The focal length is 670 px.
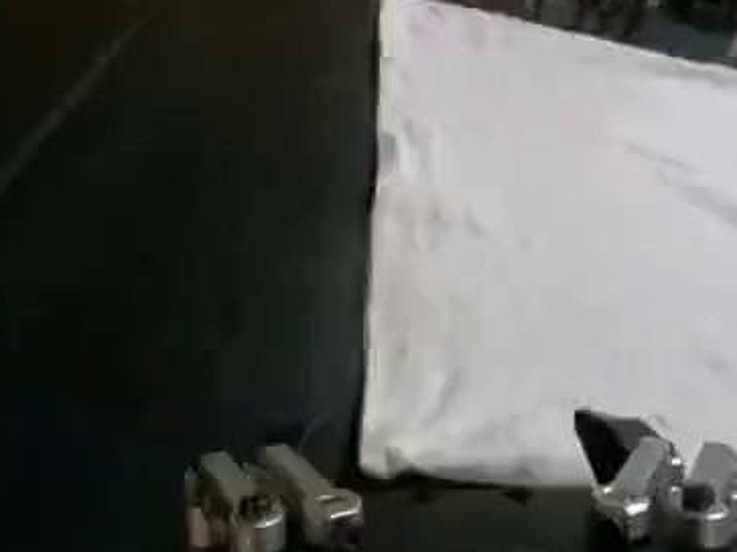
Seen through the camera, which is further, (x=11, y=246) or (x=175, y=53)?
(x=175, y=53)

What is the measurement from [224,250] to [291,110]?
0.480ft

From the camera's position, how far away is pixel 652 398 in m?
0.283

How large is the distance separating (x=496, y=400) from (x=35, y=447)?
16.6 cm

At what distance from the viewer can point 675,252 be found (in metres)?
0.372

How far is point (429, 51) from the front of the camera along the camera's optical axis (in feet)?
1.736

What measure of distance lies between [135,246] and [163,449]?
0.360ft

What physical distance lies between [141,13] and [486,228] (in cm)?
31.3

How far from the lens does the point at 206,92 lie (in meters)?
0.428

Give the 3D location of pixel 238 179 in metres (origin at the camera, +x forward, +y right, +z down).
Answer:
(0.361, -0.068, -0.051)

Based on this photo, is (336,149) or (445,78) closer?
(336,149)

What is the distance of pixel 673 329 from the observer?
320 mm

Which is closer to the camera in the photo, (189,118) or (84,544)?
(84,544)

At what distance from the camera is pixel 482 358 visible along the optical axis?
287 millimetres

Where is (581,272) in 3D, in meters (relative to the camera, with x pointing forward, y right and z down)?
(0.343, 0.112, -0.002)

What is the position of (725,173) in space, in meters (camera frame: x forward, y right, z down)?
(0.457, 0.256, -0.073)

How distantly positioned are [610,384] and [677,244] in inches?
5.45

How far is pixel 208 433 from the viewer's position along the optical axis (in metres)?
0.241

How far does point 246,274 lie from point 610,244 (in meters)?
0.201

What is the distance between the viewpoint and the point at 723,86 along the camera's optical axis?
579mm

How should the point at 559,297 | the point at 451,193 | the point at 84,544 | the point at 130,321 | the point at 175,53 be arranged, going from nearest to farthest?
the point at 84,544 < the point at 130,321 < the point at 559,297 < the point at 451,193 < the point at 175,53

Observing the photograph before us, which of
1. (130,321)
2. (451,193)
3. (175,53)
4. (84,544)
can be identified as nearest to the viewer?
(84,544)

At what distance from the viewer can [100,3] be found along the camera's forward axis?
49.7 centimetres
